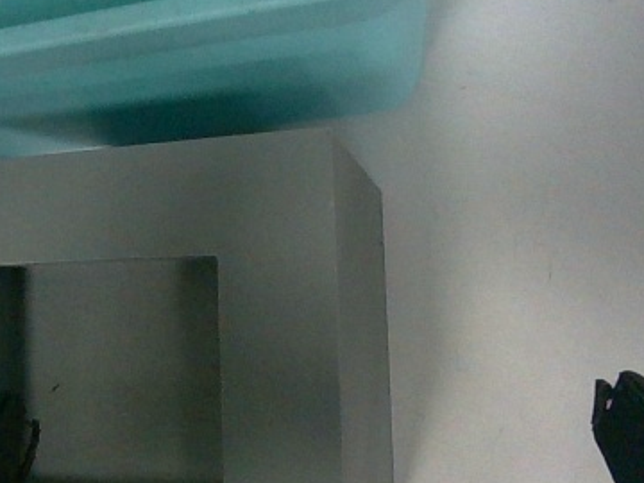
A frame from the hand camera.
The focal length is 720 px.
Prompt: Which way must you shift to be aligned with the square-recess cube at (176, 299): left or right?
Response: Left

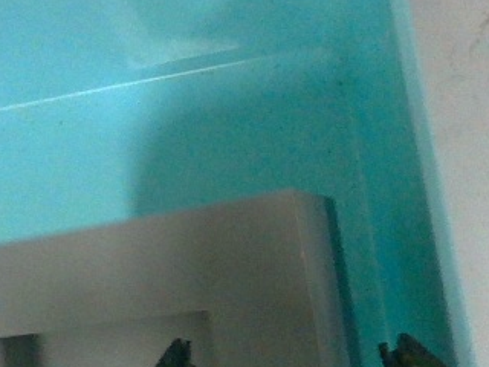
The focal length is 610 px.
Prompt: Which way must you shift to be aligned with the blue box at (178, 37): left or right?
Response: Left

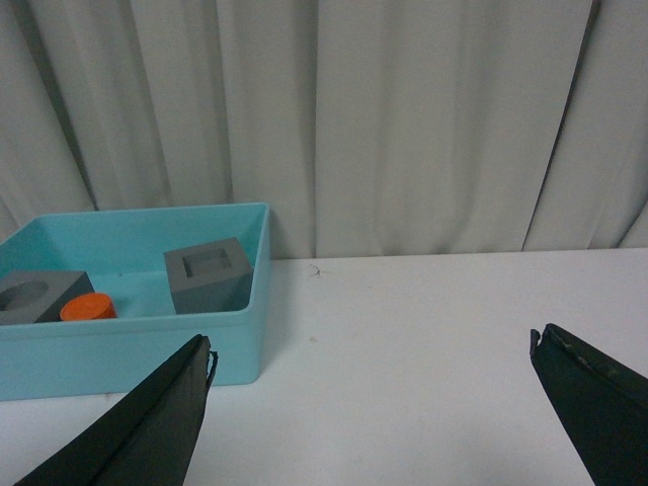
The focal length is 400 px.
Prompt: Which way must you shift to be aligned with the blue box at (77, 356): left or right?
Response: Left

